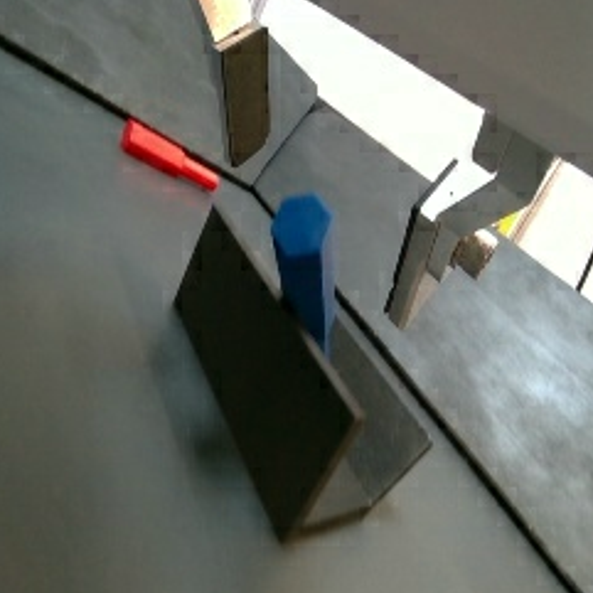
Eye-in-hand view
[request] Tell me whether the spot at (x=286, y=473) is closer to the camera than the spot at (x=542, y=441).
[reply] yes
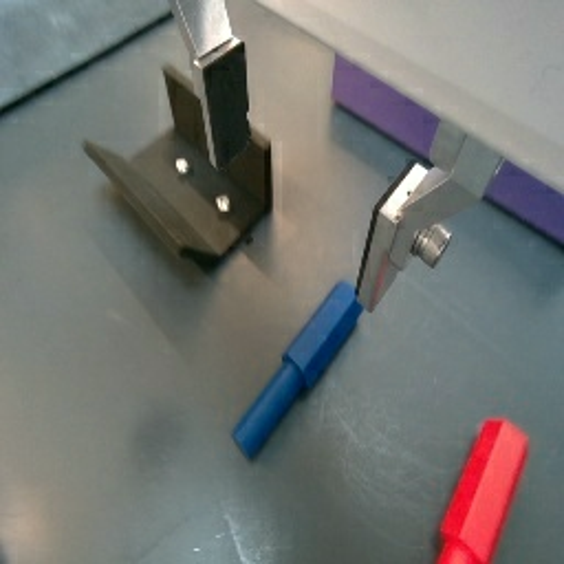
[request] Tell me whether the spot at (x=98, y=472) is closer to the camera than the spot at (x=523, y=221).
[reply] yes
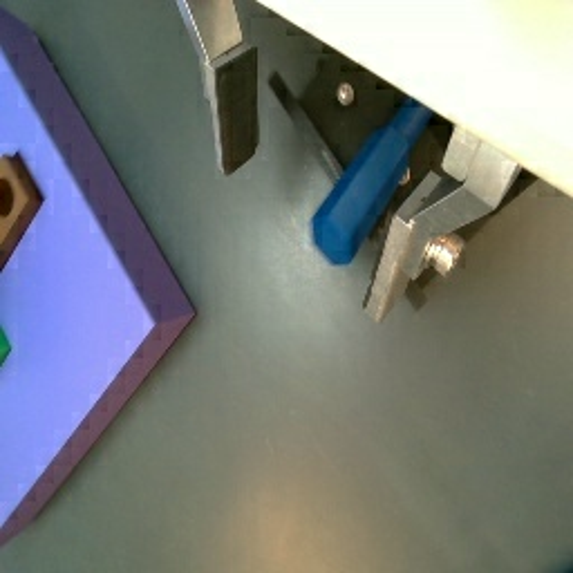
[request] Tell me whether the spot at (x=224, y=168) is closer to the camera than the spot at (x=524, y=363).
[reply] yes
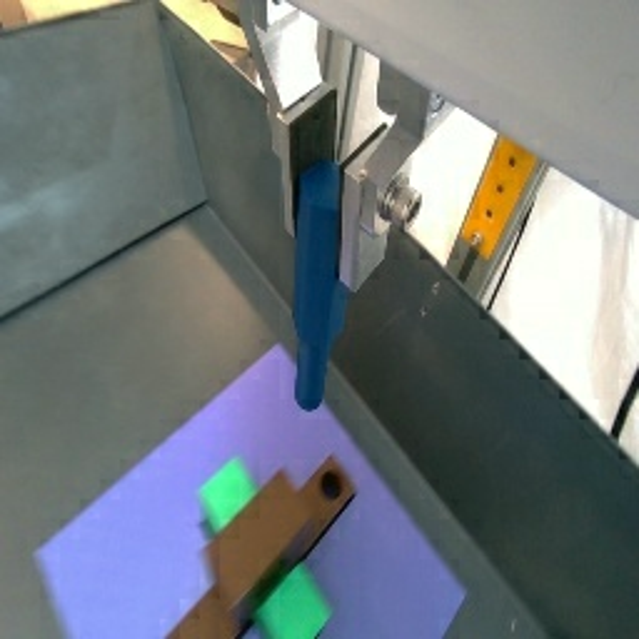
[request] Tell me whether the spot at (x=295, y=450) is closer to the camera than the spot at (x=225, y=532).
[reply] no
